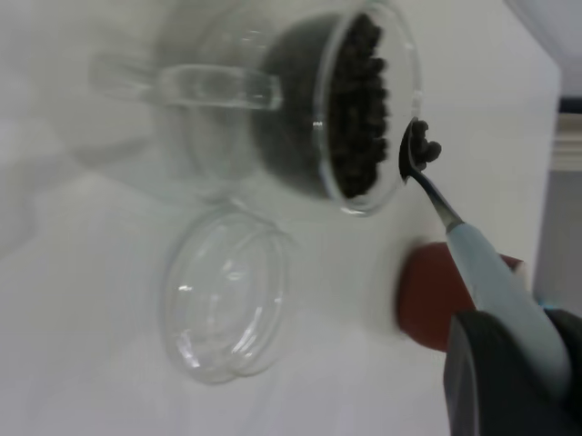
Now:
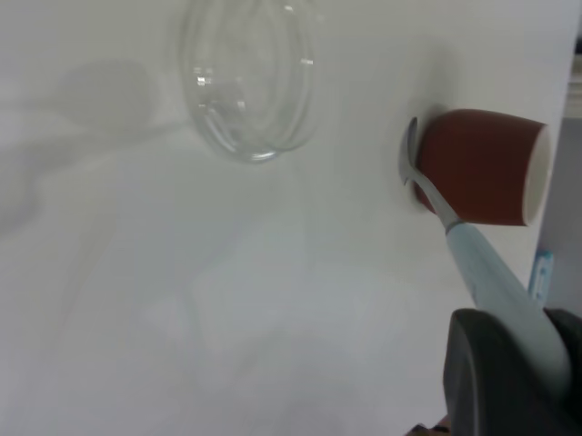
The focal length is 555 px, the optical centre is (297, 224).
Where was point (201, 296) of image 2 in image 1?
out of view
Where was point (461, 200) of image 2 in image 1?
[443, 339]
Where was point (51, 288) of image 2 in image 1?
out of view
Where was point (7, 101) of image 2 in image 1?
out of view
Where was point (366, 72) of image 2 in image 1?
[341, 241]
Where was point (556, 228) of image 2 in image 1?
[549, 277]
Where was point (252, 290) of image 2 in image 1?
out of view
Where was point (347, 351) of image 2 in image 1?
out of view
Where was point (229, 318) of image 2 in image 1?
out of view
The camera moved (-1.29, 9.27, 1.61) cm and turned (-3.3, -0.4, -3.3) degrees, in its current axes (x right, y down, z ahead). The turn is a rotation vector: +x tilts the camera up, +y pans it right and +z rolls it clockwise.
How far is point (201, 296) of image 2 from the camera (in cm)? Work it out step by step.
In image 1: out of view, so can't triangulate
Depth by eye ≈ 28.0 cm
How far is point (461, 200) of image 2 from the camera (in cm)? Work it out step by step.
In image 1: (443, 339)
Lens distortion: small
With the camera's turn undone = (443, 339) rotated by (3.3, 0.4, 3.3) degrees = (440, 314)
Disparity in y = 314 - 200 = 114 px
Pixels from centre = 314 - 224 = 90 px
Depth = (focal length × move down - pixels from centre × move ahead) / disparity = (555 × 9.27 - 90 × 1.61) / 114 = (5144.85 - 144.9) / 114 = 4999.95 / 114 = 43.9 cm
